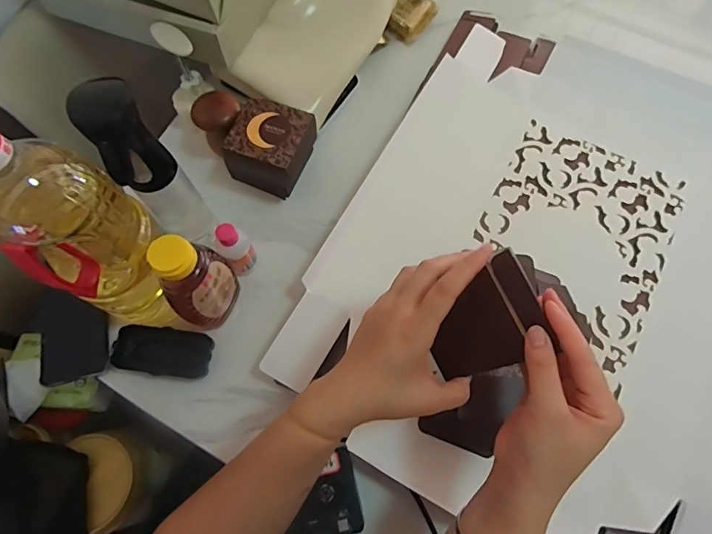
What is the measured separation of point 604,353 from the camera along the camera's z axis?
0.494m

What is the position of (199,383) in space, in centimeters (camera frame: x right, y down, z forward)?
(-18.2, 13.5, 50.9)

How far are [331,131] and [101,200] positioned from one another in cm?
32.7

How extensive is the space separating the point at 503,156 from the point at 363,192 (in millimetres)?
203

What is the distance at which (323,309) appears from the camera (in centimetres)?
50.9

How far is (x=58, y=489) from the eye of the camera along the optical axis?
562 mm

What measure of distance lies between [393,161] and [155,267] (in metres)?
0.307

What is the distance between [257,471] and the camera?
349mm

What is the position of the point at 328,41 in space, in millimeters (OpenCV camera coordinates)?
(-40, -316, 617)

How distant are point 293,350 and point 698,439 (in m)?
0.430

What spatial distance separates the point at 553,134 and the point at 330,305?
0.387 m

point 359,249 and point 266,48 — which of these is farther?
point 266,48

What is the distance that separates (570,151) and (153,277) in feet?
1.790

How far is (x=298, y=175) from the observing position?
0.603 m

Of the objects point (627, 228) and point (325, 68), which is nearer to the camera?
point (627, 228)

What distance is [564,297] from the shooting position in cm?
49.1

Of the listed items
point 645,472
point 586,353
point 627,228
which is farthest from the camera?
point 627,228

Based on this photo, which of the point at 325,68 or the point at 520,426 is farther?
the point at 325,68

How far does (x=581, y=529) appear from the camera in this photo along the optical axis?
0.437 m

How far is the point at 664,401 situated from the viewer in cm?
46.9

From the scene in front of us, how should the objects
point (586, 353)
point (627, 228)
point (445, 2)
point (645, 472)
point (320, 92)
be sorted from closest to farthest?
point (586, 353)
point (645, 472)
point (627, 228)
point (320, 92)
point (445, 2)

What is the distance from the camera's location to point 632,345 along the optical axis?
49.8 cm

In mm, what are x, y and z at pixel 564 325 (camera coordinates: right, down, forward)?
(148, 41, 315)
